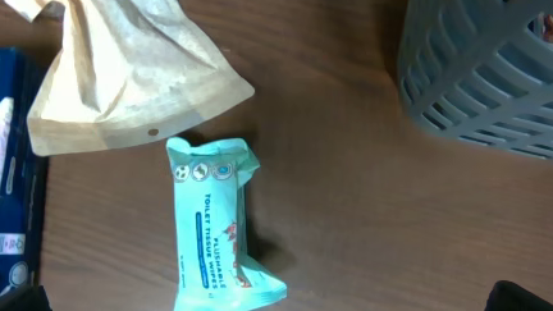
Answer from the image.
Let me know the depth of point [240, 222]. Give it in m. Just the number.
0.272

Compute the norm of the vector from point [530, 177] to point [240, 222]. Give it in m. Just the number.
0.220

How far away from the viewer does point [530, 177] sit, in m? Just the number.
0.323

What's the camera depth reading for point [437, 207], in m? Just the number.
0.317

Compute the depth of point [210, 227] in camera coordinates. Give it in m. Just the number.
0.262

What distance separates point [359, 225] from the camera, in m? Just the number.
0.313

